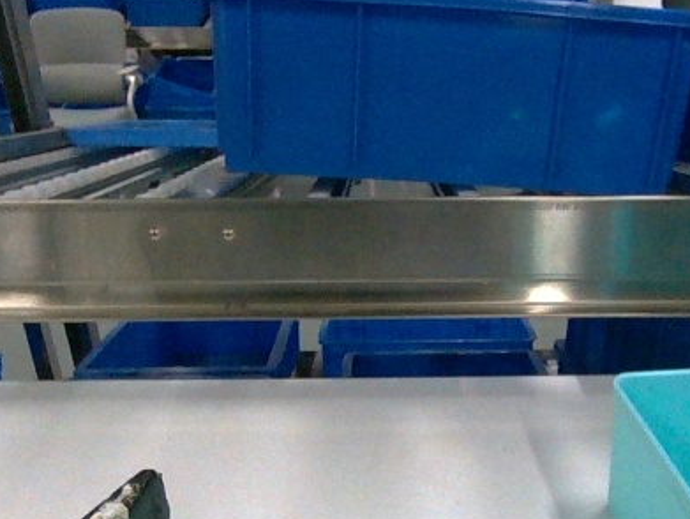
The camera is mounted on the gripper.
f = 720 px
Which is closest to the camera between pixel column 438, row 449 and pixel column 389, row 7?
a. pixel column 438, row 449 b. pixel column 389, row 7
a
Which is closest to the camera between pixel column 11, row 445 and pixel column 622, row 489?
a. pixel column 11, row 445 b. pixel column 622, row 489
b
Which is closest to the camera between pixel column 667, row 101 and pixel column 650, row 392?
a. pixel column 650, row 392 b. pixel column 667, row 101
a
How far does the camera sit from pixel column 664, row 405?
a. 187 centimeters b. 92 centimeters c. 45 centimeters d. 381 centimeters
c
How far is pixel column 667, row 101 located from pixel column 650, row 392?
a. 34 centimeters b. 53 centimeters
a
